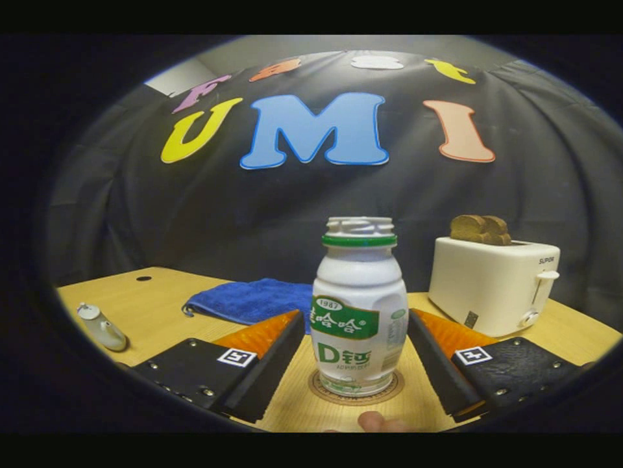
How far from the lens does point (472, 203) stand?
0.334m

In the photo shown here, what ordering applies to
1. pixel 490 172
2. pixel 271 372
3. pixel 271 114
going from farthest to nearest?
pixel 271 114 > pixel 490 172 > pixel 271 372

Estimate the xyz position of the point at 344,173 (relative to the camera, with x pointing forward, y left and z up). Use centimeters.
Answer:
(40.4, -6.7, 15.1)

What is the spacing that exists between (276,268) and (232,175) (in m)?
0.300

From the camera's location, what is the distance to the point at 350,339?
94 millimetres

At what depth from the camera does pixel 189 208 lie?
521 mm

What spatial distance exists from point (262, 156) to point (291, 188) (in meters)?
0.129

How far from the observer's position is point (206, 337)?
0.211 m

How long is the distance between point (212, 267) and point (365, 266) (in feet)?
1.787

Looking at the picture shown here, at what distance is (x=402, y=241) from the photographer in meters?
0.397

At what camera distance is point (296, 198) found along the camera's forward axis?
43.5cm

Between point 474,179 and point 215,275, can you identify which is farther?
point 215,275

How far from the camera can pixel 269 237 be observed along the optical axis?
1.515ft

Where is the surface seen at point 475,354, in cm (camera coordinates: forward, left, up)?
(4.6, -7.3, -6.2)

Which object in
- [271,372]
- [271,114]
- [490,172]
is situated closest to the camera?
[271,372]

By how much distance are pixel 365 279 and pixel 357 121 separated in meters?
0.443

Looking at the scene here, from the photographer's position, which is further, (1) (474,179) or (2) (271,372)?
(1) (474,179)

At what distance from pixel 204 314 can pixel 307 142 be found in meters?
0.459

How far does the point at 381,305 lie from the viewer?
92mm

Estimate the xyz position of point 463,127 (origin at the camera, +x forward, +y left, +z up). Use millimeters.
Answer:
(302, -373, 342)

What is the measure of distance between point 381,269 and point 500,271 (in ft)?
0.724

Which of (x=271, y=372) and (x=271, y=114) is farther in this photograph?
(x=271, y=114)

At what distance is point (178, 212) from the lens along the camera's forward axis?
0.538 meters
